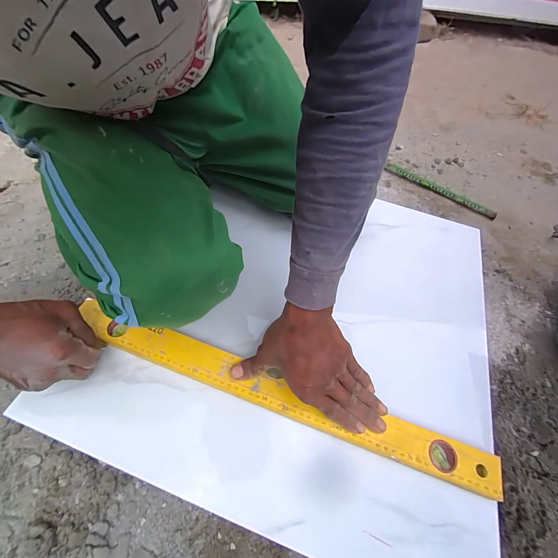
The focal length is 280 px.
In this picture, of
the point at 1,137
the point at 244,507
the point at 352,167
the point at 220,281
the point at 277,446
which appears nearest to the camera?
the point at 352,167

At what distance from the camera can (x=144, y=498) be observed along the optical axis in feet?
1.264

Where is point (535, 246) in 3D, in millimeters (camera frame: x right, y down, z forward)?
(670, -85, 729)

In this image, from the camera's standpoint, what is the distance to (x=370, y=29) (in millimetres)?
185

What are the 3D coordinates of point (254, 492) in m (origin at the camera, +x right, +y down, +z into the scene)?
(-0.029, 0.251, 0.328)

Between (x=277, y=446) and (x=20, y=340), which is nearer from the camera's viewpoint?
(x=20, y=340)

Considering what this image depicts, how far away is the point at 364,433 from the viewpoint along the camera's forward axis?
1.153ft

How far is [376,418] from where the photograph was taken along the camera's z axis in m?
0.353

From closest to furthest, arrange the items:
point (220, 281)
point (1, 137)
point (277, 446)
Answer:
1. point (220, 281)
2. point (277, 446)
3. point (1, 137)

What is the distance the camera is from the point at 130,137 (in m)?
0.309

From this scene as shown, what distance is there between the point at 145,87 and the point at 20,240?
20.14 inches

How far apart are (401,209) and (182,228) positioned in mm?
605

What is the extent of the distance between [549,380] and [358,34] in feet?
2.200

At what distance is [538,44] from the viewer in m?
1.505

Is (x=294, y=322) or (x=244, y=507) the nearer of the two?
(x=294, y=322)

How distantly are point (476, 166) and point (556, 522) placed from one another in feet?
2.922

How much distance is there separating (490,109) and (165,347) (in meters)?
1.416

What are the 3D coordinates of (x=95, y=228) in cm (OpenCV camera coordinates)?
(-17.1, -4.7, 25.9)

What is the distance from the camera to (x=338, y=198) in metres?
0.250

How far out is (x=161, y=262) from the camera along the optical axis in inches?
9.67

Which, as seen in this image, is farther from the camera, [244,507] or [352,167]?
[244,507]

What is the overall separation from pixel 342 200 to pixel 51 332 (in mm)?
334

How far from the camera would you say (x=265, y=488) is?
330mm
